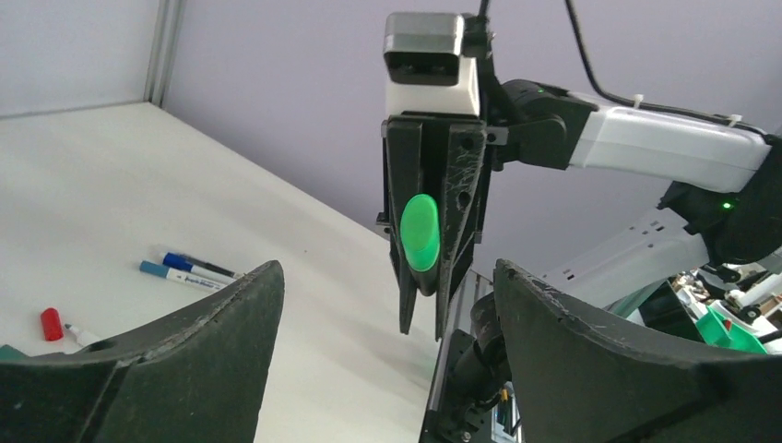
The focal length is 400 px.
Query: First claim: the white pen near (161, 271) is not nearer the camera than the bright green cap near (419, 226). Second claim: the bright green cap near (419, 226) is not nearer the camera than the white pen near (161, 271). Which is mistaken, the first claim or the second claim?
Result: the second claim
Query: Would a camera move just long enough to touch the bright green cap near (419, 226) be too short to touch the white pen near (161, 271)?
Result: yes
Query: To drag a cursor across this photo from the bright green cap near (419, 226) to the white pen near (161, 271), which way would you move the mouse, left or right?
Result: left
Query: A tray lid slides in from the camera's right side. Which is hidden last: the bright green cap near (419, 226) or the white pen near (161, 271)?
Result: the white pen
